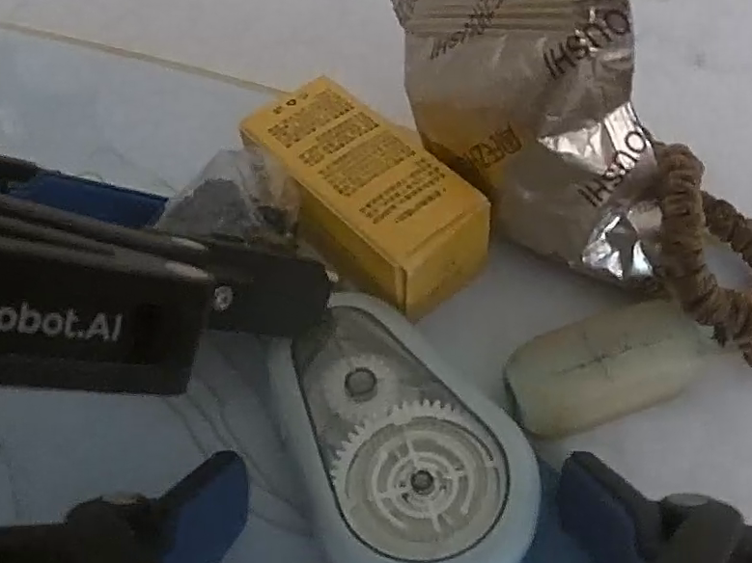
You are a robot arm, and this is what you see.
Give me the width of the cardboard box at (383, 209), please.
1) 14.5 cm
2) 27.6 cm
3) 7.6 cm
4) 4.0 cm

4)

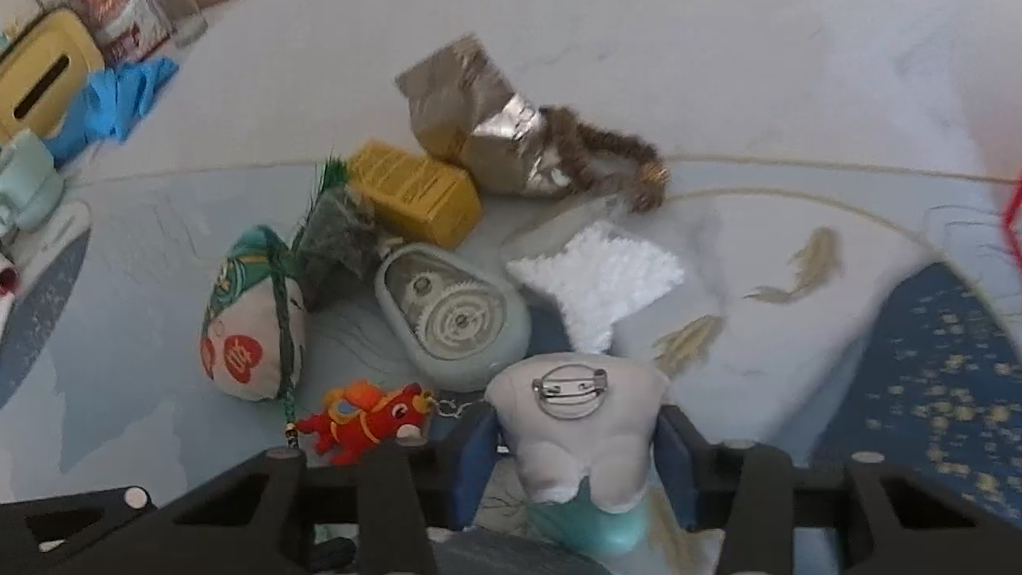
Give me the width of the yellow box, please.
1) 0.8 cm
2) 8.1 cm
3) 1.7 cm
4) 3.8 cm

4)

